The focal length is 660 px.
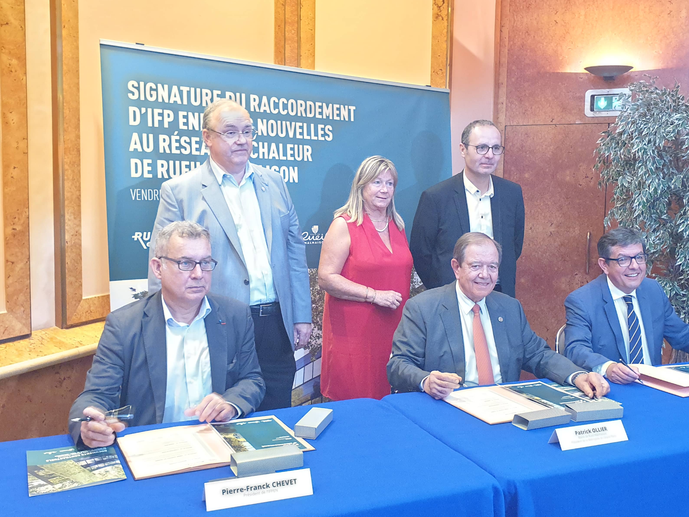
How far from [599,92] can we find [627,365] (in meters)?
3.50

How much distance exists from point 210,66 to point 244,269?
1.21 metres

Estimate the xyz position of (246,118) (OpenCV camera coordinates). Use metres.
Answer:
(-0.39, -0.57, 2.67)

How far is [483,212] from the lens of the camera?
10.7ft

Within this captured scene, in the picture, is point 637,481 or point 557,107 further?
point 557,107

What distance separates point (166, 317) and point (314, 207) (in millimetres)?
1828

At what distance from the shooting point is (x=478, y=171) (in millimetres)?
3168

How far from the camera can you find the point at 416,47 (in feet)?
15.5

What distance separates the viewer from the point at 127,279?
3.07m

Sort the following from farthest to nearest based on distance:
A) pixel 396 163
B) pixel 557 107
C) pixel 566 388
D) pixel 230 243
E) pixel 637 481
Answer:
pixel 557 107
pixel 396 163
pixel 230 243
pixel 566 388
pixel 637 481

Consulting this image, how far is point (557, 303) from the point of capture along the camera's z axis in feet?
18.2

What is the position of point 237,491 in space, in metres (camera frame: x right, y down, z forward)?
(-0.22, 0.48, 1.37)

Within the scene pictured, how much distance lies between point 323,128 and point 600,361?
80.5 inches

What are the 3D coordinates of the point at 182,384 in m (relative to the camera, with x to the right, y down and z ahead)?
(-0.50, 0.39, 2.05)

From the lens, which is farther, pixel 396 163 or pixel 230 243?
pixel 396 163

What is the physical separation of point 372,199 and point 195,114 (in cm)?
99

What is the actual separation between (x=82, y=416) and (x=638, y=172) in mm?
3559

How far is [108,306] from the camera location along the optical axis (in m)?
3.39

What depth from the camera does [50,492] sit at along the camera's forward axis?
4.59ft

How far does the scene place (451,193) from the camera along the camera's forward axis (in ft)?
10.6

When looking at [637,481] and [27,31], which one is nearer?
[637,481]

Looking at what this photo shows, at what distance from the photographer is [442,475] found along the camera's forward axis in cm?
150

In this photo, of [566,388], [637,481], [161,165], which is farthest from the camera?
[161,165]
